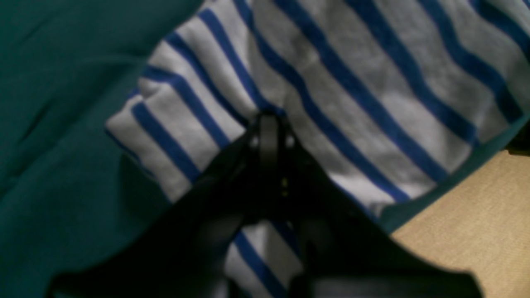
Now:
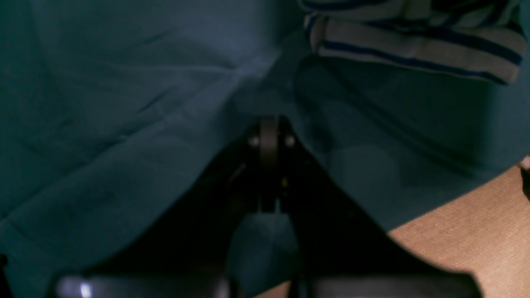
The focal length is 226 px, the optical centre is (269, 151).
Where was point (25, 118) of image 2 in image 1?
out of view
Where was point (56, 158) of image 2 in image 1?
out of view
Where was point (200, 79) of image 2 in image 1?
[80, 77]
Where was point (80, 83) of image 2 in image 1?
out of view
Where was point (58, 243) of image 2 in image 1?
out of view
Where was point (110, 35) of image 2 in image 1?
out of view
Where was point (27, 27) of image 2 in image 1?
out of view
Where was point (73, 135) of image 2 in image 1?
out of view
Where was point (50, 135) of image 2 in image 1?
out of view
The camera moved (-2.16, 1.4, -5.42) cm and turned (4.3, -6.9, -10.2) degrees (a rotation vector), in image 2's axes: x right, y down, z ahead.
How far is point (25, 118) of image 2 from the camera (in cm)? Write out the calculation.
Same point in image 1: out of view, so can't triangulate
Estimated depth ≈ 21.6 cm
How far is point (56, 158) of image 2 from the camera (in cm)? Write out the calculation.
Same point in image 1: out of view, so can't triangulate
Estimated depth ≈ 21.4 cm
